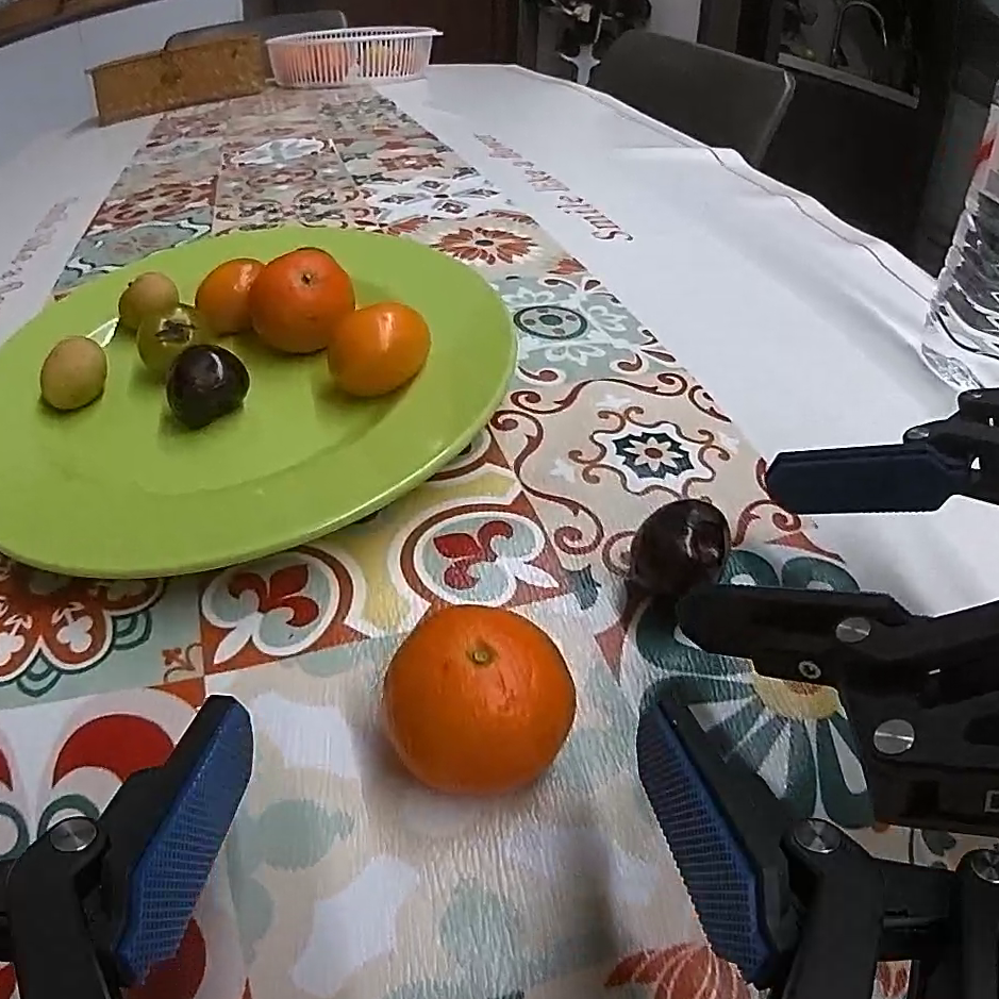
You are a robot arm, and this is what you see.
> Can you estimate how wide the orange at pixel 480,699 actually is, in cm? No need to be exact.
4 centimetres
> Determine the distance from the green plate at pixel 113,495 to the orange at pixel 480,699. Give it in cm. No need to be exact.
14 centimetres
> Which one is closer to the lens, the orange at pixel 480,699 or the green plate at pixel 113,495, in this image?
the orange
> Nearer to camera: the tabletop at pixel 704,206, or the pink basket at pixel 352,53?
the tabletop
